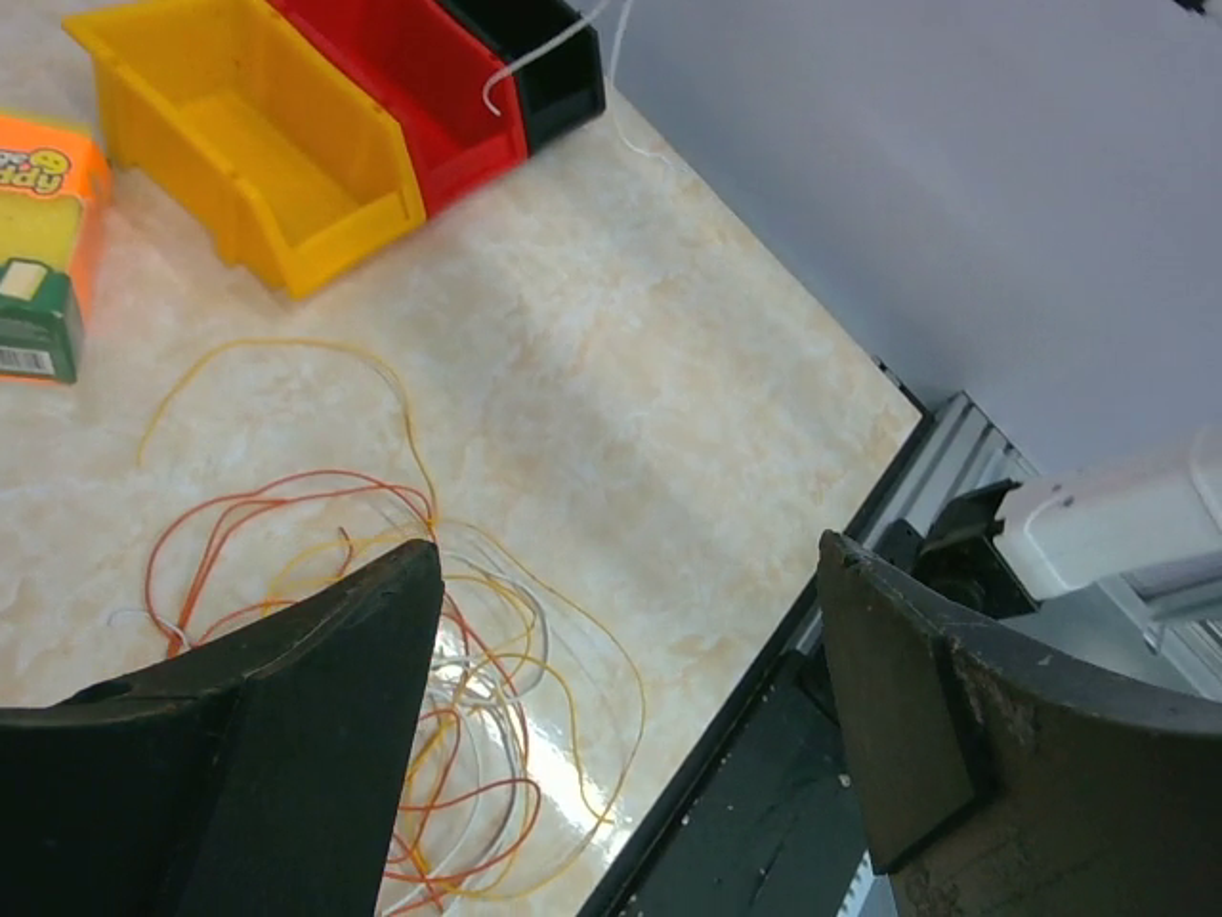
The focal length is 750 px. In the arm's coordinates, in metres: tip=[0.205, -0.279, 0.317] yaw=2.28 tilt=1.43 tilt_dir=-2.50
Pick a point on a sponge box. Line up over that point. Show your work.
Sponge box: at (52, 167)
Where the gripper would land: (372, 771)
Gap right in the picture ≈ -0.219 m
Gap up in the picture ≈ 0.261 m
Picture right, in the arm's axes = (cos(yaw), sin(yaw)) = (cos(2.28), sin(2.28)) = (-0.651, 0.759)
Picture up, in the arm's axes = (-sin(yaw), cos(yaw)) = (-0.759, -0.651)
Move = gap right × picture right + gap up × picture up = -0.219 × (-0.651, 0.759) + 0.261 × (-0.759, -0.651) = (-0.056, -0.336) m
New position = tip + move = (0.205, -0.279) + (-0.056, -0.336) = (0.149, -0.615) m
Distance to move = √((-0.056)² + (-0.336)²) = 0.341 m
Lined up before the move (within 0.02 m)? 0.341 ≥ 0.02, so no
